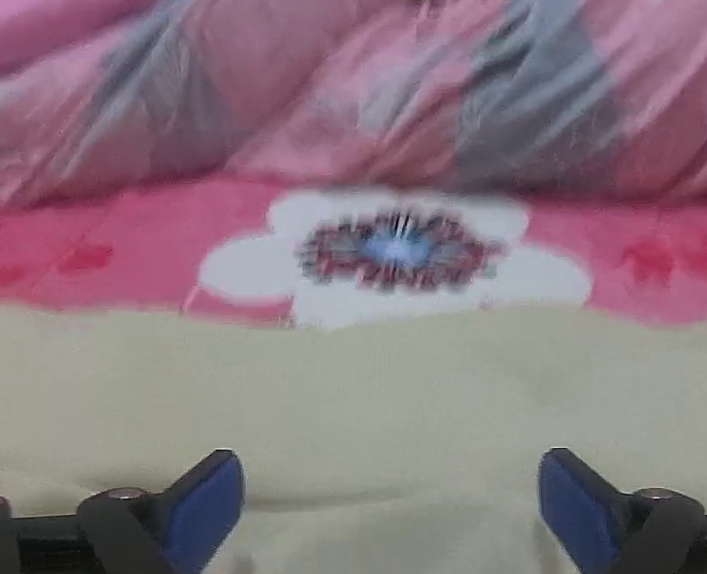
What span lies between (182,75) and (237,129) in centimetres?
6.9

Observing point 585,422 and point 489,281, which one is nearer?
point 585,422

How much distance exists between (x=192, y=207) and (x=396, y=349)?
1.070 ft

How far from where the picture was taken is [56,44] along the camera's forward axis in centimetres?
59.4

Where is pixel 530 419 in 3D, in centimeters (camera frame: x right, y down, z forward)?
(5.7, 4.3, 20.2)

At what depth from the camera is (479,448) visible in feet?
0.628

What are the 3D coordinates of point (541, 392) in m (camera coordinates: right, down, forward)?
(0.064, 0.036, 0.213)

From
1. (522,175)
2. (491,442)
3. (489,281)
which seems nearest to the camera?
(491,442)

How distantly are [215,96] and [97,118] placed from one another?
4.18 inches

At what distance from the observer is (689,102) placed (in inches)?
17.16

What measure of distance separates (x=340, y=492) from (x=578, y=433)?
7.8cm

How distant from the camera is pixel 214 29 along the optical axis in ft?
1.705

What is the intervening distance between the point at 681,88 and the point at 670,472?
358 millimetres

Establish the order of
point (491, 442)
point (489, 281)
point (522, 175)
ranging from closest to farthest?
point (491, 442) → point (489, 281) → point (522, 175)

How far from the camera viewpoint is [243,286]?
1.254ft

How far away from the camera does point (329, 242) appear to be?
0.434m

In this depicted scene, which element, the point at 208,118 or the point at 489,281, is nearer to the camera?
the point at 489,281

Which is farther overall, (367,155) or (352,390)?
(367,155)

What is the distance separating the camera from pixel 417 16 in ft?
1.849

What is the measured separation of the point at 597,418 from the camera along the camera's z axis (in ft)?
0.660

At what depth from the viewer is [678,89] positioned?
42.7 centimetres

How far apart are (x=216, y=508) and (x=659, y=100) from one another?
0.446m

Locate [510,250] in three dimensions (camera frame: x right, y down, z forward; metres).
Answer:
(0.101, -0.024, 0.412)
